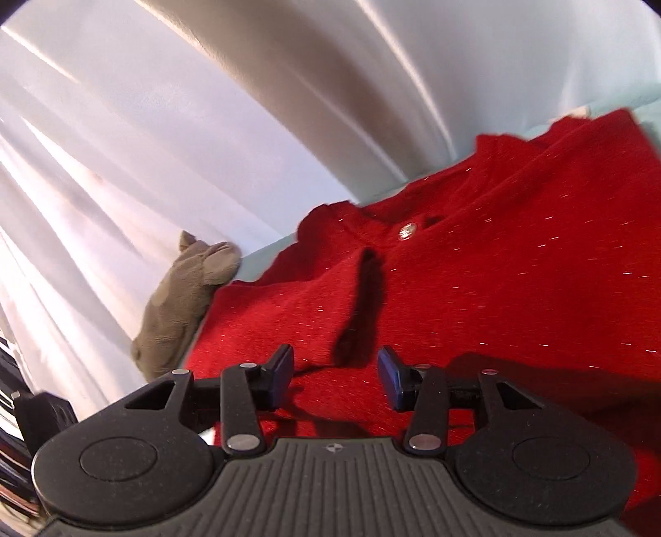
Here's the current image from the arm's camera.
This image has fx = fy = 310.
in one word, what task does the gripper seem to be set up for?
folding
From where the camera is, is point (556, 223) the more distant one compared to the spot @ (408, 231)? Write 1 for yes and 0 for no.
0
Find the depth of point (346, 356). Use cm.
~23.0cm
Tell me the distance from the viewpoint to the cardigan @ (496, 269). Use cm.
~18.8cm
How far from point (556, 223) is the cardigan @ (496, 269)? Use cm.
~5.4cm
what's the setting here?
it looks like a pale, light blue surface with a shiny whitish curtain hanging behind it.
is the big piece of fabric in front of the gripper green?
no, it's red
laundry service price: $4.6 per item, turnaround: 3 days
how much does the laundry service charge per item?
it charges $4.6 per item.
